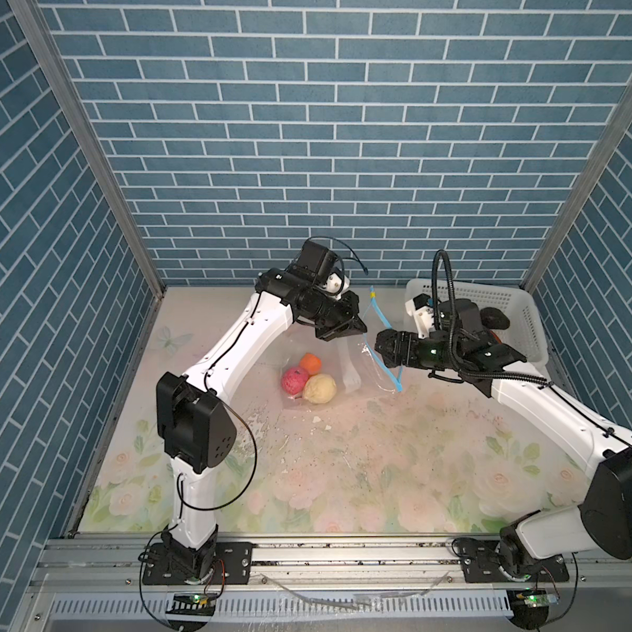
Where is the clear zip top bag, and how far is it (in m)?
(317, 372), 0.961 m
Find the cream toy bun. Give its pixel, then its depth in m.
(318, 388), 0.941 m
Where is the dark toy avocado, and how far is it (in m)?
(492, 317), 1.092 m
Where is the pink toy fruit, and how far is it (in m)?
(293, 381), 0.946 m
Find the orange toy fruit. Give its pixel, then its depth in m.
(313, 365), 0.985 m
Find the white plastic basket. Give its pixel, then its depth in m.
(527, 338), 1.035 m
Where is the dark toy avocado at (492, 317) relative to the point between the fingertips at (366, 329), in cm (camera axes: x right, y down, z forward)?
38.1, -2.8, 27.8
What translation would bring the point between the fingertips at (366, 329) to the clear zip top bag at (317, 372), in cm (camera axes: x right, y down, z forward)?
-10.7, 10.9, 14.7
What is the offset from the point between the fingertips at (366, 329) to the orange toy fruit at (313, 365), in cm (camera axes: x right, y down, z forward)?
-11.9, 9.3, 17.1
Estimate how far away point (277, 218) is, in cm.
107.0
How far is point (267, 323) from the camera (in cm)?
56.5
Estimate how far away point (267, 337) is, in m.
0.575
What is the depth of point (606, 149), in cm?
90.2
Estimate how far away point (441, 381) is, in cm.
69.5
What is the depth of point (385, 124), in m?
0.879
